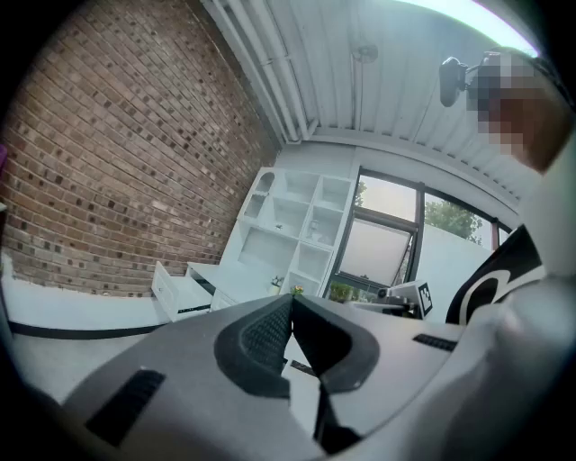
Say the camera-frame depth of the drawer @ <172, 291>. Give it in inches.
22.7 in
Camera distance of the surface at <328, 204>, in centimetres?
134.6 cm
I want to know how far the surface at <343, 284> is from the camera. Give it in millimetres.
1548 mm
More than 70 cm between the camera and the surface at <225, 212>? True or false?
True
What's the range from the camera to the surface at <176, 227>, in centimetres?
91.1 cm
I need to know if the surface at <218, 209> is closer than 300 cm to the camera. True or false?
True
